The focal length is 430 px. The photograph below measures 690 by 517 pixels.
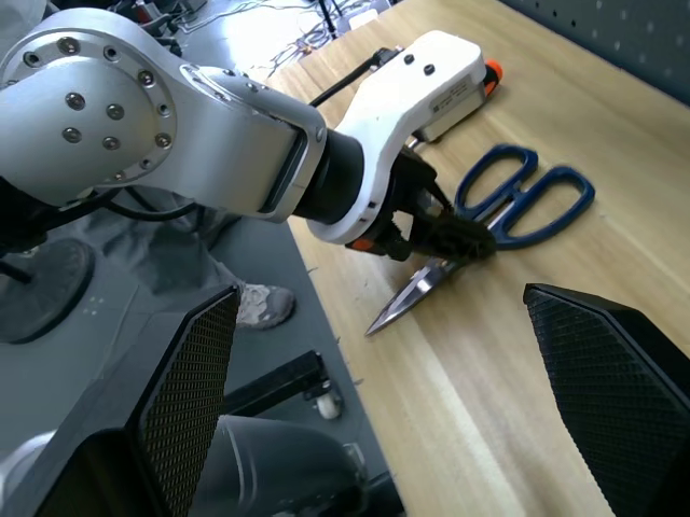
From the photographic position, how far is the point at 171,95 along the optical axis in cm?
15.6

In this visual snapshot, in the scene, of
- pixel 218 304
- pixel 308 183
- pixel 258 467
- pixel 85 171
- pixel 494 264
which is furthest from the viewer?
pixel 258 467

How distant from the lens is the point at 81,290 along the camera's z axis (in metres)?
1.509

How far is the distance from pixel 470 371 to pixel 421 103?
157mm

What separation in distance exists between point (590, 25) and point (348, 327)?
31.5cm

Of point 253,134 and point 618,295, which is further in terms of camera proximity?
point 618,295

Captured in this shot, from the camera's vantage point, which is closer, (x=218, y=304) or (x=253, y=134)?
(x=218, y=304)

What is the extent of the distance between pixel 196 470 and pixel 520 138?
0.340m

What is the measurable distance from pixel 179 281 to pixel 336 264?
735mm

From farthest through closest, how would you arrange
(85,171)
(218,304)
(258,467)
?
(258,467) → (85,171) → (218,304)

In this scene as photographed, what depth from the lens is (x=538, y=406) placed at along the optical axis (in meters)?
0.231

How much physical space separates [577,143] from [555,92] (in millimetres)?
62

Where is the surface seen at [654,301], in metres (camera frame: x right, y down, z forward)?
(0.178, 0.024, 0.238)

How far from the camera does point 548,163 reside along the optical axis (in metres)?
0.315

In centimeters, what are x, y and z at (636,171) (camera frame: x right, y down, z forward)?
(20.1, -5.9, 28.5)

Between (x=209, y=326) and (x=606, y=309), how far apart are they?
74 mm

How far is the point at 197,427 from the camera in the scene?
7.6cm

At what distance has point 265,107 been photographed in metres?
0.174

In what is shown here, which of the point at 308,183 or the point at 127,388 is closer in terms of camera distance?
the point at 127,388

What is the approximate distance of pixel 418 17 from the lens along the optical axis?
0.485m

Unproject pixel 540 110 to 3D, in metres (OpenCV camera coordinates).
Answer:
(0.164, -0.121, 0.345)

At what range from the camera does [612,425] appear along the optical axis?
7.2 cm

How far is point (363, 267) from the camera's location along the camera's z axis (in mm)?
324
